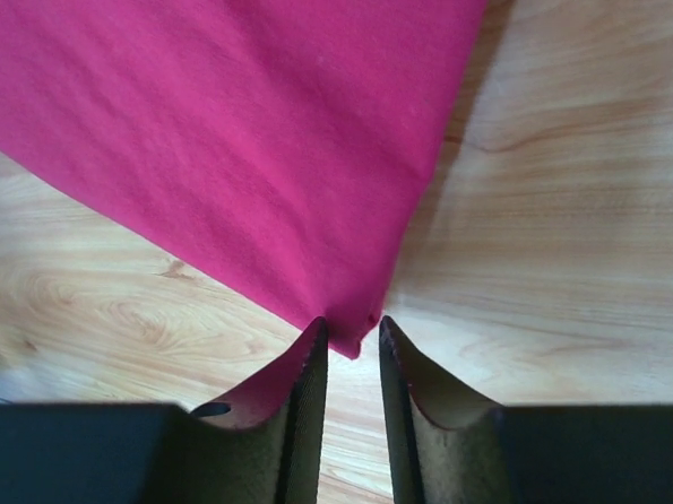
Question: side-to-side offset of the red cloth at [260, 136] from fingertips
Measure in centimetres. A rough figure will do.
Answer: Left by 3 centimetres.

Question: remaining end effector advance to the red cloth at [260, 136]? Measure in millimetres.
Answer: Around 32 millimetres.

